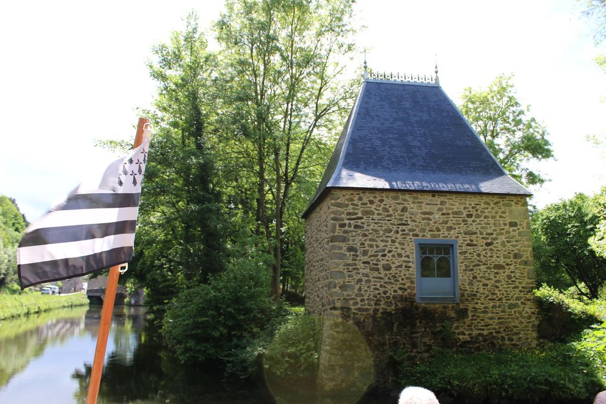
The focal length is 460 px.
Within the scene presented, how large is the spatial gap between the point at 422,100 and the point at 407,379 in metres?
8.21

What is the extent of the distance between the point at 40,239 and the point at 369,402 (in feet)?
26.0

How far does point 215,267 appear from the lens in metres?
17.2

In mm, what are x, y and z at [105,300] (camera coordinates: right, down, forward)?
(-1606, 804, 3723)

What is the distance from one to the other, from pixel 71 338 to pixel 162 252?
5860mm

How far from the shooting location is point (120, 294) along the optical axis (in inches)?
2212

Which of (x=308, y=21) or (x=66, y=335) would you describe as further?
(x=66, y=335)

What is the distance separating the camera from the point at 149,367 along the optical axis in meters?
14.1

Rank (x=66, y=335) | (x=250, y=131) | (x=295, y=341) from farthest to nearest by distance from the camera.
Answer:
(x=66, y=335), (x=250, y=131), (x=295, y=341)

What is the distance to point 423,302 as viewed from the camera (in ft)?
35.6

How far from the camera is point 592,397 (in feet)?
29.7

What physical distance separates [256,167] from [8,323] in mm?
20209

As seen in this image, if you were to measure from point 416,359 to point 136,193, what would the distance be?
8.58m

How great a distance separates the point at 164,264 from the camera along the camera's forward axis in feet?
66.3

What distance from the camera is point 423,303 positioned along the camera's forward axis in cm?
1084

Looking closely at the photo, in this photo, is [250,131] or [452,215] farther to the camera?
[250,131]

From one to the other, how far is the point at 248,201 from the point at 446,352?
40.4ft

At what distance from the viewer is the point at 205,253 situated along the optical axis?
1731 cm

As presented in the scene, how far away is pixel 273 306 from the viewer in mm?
14070

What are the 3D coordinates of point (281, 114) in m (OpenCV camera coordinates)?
(-0.90, -3.65, 19.08)

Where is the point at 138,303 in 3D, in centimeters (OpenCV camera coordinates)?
(-2124, 1318, 5922)

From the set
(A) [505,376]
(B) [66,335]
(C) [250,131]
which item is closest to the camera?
(A) [505,376]
